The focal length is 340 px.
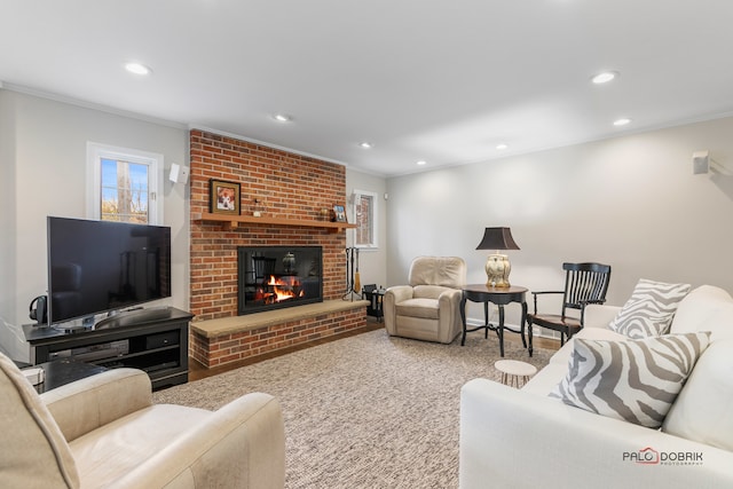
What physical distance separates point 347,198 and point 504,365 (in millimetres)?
3739

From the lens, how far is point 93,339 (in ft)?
7.82

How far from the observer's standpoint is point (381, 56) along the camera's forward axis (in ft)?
7.12

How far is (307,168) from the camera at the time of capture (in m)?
4.52

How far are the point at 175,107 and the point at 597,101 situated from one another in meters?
3.53

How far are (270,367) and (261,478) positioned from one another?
7.18 feet

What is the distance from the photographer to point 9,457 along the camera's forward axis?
1.88 ft

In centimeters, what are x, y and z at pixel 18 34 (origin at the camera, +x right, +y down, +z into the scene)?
(-196, -118, 194)

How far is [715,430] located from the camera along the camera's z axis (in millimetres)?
914

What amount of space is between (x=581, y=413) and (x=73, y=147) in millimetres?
3776

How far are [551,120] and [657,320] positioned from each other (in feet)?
6.43

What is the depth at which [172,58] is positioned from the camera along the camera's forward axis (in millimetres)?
2191

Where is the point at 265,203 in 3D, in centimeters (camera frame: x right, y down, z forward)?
(-120, -49, 405)

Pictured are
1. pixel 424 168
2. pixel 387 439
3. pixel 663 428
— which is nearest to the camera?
pixel 663 428

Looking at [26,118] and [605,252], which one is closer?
[26,118]

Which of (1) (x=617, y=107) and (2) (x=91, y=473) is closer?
(2) (x=91, y=473)

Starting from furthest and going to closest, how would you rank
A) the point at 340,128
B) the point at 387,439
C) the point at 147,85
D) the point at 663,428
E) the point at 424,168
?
the point at 424,168 > the point at 340,128 > the point at 147,85 > the point at 387,439 > the point at 663,428

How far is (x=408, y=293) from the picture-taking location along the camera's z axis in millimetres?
4348

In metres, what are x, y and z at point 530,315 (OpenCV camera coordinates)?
(1.63, 0.70, 3.40)

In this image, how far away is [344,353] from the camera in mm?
3531

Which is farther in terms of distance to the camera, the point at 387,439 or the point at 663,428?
the point at 387,439

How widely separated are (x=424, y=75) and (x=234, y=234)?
254cm

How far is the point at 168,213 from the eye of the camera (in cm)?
335
